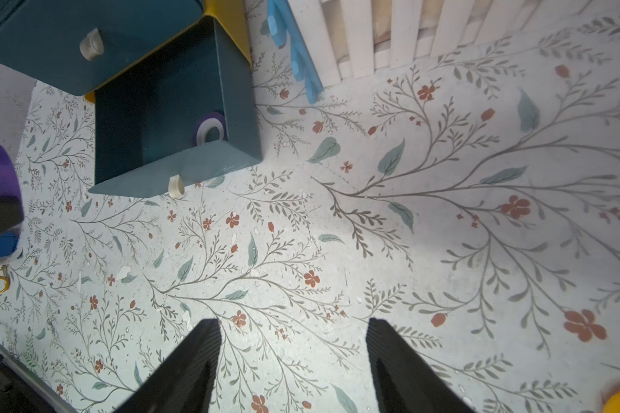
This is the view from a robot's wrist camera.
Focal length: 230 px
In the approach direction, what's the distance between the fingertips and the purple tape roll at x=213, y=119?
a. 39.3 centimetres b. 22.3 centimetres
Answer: b. 22.3 centimetres
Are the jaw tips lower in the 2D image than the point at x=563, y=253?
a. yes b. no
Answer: a. yes
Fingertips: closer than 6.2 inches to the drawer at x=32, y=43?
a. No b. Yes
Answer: a. No
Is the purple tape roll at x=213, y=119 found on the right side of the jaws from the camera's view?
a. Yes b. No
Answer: b. No
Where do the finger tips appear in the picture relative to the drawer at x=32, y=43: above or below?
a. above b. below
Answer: b. below
